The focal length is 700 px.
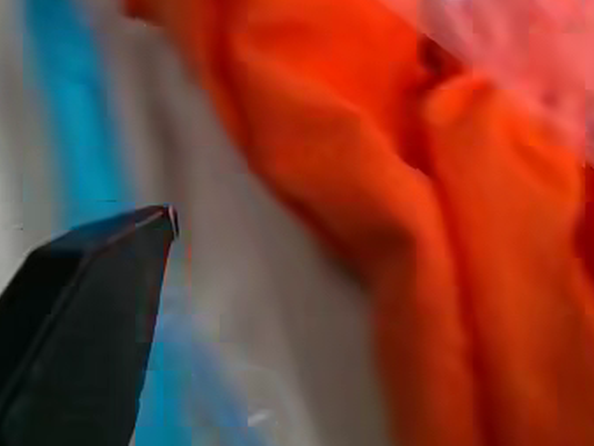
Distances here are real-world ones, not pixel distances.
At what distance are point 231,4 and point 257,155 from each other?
0.030m

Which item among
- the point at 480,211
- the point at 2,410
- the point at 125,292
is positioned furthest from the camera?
the point at 480,211

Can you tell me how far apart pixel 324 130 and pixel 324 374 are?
46mm

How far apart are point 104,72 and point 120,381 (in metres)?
0.094

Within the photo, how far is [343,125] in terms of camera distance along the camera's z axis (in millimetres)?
122

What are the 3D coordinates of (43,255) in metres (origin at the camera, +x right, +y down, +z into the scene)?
(-0.027, 0.003, 0.076)

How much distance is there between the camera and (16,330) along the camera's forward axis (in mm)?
66

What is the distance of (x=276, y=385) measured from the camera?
13.0 centimetres

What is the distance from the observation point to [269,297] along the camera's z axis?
0.139 meters

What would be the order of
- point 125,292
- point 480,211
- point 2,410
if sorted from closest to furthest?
1. point 2,410
2. point 125,292
3. point 480,211

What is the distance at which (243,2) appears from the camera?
13.0cm

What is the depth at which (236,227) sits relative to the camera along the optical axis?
145 mm

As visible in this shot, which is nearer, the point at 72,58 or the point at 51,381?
the point at 51,381

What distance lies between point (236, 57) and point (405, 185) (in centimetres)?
3.9

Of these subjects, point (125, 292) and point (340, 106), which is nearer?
point (125, 292)

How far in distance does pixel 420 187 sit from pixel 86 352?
67mm

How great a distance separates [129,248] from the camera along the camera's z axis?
3.35 inches

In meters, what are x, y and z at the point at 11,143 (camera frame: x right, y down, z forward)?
(-0.060, -0.017, 0.150)

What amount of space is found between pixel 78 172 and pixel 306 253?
50mm

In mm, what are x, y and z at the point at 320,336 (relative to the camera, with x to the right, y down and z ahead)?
(5, 22, 136)

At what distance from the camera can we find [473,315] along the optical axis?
0.372 feet

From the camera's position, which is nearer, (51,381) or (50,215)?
(51,381)

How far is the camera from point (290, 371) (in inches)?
5.19
